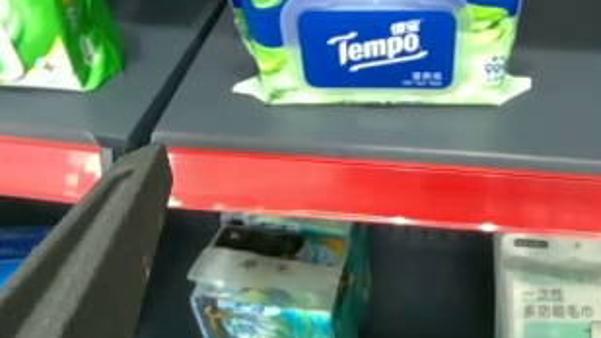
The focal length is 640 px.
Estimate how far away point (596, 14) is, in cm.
53.2
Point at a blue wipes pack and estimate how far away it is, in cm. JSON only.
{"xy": [376, 24], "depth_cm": 39.0}
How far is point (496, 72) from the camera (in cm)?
41.4
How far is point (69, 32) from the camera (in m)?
0.433
